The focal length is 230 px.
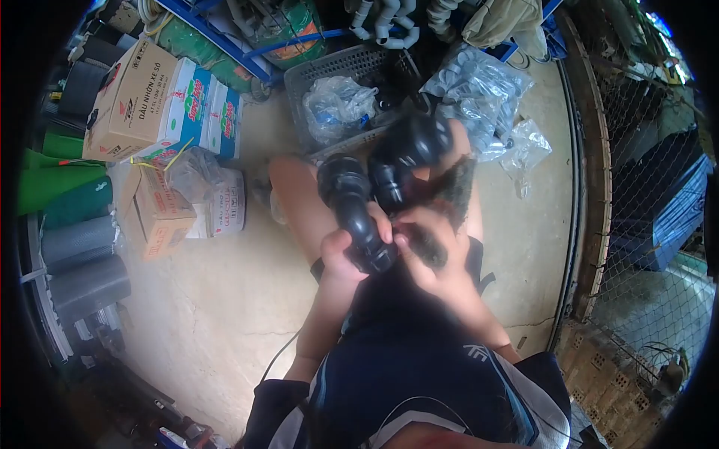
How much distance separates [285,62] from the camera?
0.748 metres

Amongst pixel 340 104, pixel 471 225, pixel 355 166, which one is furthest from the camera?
pixel 340 104

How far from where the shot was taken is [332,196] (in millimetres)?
201

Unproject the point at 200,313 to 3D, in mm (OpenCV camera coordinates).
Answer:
(-1081, 564, 1086)

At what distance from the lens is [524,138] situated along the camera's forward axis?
86.3cm

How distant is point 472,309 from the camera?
0.267 metres

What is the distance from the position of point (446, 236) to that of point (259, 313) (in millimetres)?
1175

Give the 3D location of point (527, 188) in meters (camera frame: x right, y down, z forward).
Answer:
(0.738, -0.172, 0.898)

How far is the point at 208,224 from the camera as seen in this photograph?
2.533ft

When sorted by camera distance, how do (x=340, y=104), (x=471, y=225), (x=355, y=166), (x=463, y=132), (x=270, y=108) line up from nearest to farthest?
(x=355, y=166) → (x=471, y=225) → (x=463, y=132) → (x=340, y=104) → (x=270, y=108)

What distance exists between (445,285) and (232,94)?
1.212 metres

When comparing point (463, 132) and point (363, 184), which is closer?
point (363, 184)

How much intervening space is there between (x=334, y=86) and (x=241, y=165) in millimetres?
584

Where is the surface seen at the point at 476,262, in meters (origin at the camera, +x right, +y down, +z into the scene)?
(0.229, 0.083, 0.460)

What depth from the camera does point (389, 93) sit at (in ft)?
2.694

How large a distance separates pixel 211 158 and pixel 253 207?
32.8cm

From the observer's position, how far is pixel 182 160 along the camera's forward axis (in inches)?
24.18

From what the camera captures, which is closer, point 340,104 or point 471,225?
point 471,225

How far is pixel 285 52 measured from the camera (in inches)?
27.00

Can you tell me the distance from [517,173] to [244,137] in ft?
4.414

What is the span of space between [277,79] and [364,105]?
0.497 metres

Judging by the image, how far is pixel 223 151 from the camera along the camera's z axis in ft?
2.796
